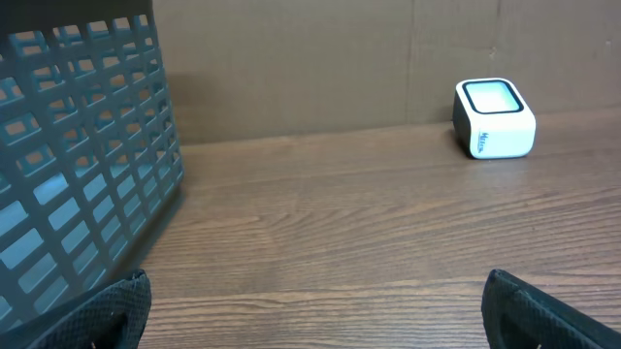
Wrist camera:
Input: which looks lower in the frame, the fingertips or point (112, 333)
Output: point (112, 333)
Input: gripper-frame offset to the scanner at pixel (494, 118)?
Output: right 25.8 centimeters / down 5.0 centimeters / forward 36.5 centimeters
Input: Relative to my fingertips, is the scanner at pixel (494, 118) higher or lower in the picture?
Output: higher
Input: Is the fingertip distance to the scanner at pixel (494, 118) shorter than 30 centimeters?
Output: no
